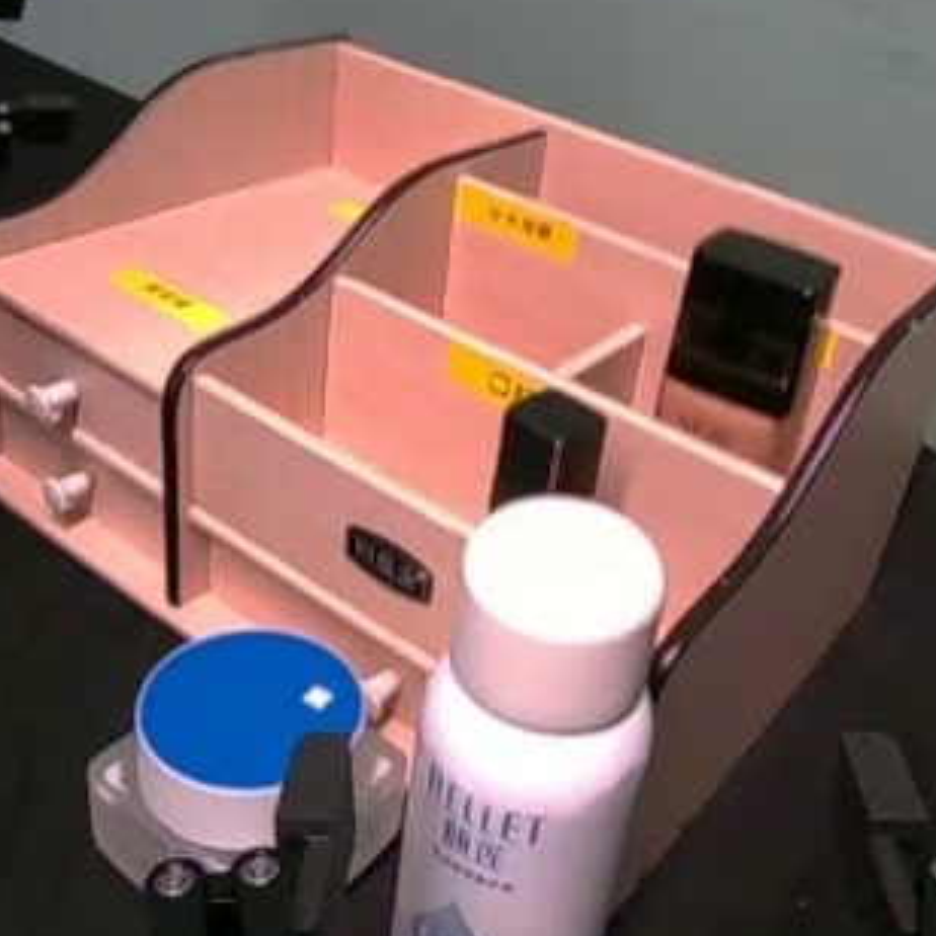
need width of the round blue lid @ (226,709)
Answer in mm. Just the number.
52
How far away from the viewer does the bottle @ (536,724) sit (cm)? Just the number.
20.3
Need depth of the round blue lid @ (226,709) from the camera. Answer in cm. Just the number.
28.3
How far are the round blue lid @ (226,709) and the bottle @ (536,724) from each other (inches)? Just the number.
4.4
